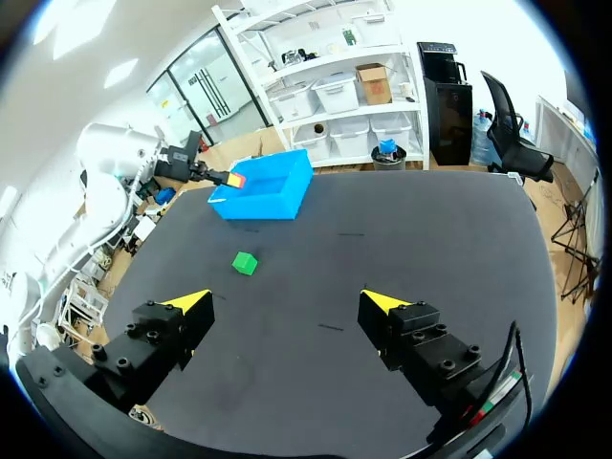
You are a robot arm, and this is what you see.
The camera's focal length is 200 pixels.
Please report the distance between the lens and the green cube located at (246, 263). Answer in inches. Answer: The depth is 13.7 inches.
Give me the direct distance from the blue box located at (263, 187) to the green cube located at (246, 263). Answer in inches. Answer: Just about 10.2 inches.
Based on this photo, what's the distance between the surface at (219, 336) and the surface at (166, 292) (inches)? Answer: Looks like 8.9 inches.
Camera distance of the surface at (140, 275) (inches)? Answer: Estimated at 20.2 inches.
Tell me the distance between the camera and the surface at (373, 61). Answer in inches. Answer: Maybe 44.9 inches.
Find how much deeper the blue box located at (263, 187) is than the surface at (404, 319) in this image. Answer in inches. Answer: Around 19.0 inches, I think.
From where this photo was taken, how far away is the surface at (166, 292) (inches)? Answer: 16.3 inches or so.
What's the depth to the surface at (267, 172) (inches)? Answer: About 21.5 inches from the camera.
